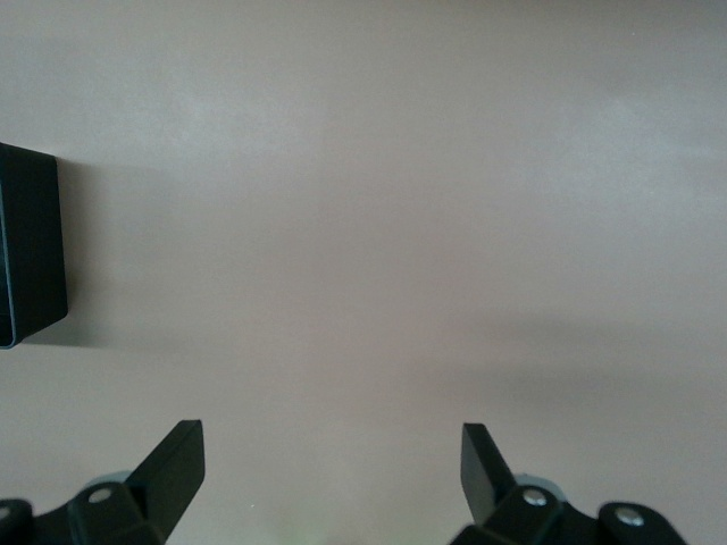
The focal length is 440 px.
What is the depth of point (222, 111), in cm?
55.2
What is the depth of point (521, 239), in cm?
57.0
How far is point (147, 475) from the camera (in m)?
0.115
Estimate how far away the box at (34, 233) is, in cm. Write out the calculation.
Physical size: about 22.2 cm
Edges: (34, 151), (34, 334)
Size in the image = 334 - 151 = 183 px
Distance = focal length * physical size / size in the image = 440 * 22.2 / 183 = 53.4 cm
